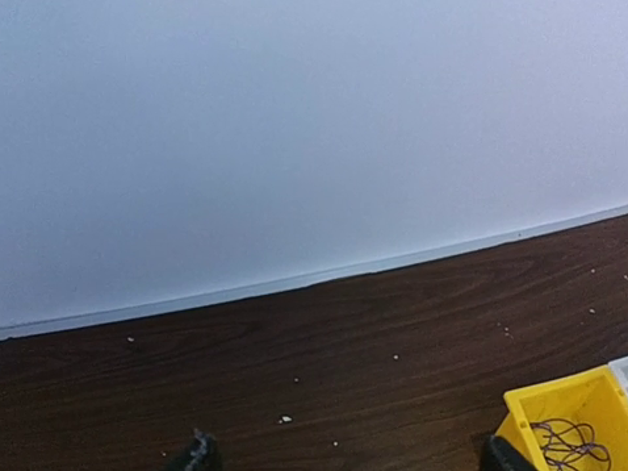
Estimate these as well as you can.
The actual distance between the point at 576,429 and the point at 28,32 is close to 659mm.
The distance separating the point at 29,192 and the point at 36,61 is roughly 146mm.
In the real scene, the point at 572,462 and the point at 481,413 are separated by 109mm, point to point.
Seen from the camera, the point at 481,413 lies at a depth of 403mm.
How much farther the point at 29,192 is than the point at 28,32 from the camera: 92mm.
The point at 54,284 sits 495mm from the camera.
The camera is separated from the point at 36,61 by 344mm.
